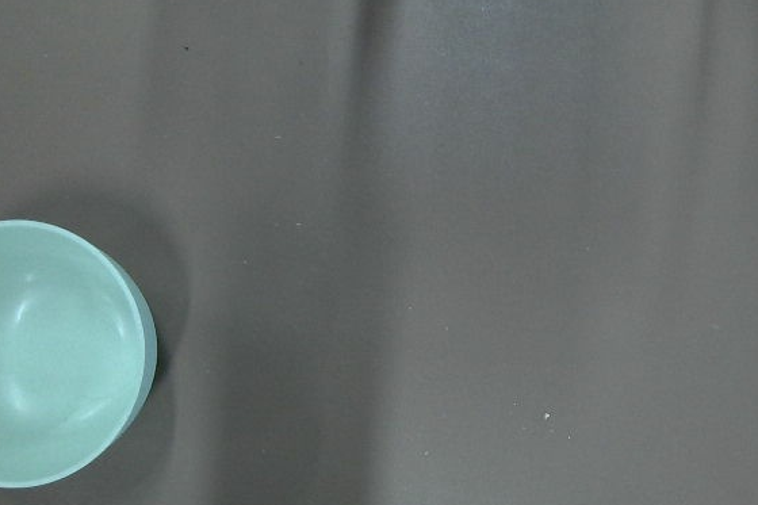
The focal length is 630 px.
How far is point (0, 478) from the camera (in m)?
0.320
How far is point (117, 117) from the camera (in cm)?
37.3
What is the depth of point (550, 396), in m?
0.361
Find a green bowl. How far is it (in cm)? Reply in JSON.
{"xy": [61, 352], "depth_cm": 36.5}
